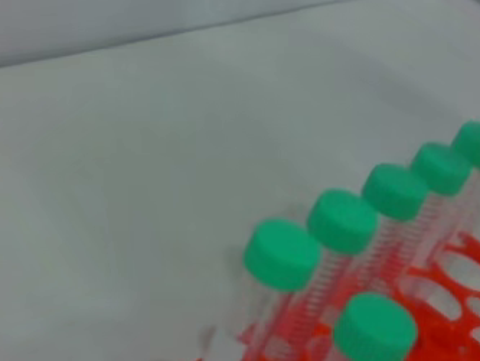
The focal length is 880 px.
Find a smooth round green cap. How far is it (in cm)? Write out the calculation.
Pixel: (280, 254)
Opposite edges: (250, 238), (313, 270)
Span in the image = sqrt((313 - 250)**2 + (270 - 238)**2) = 71 px
Real span ~ 1.9 cm
Depth = focal length * real span / span in the image = 880 * 1.9 / 71 = 23.5 cm
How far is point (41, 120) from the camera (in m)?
0.469
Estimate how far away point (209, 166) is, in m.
0.491
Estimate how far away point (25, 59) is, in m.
0.522
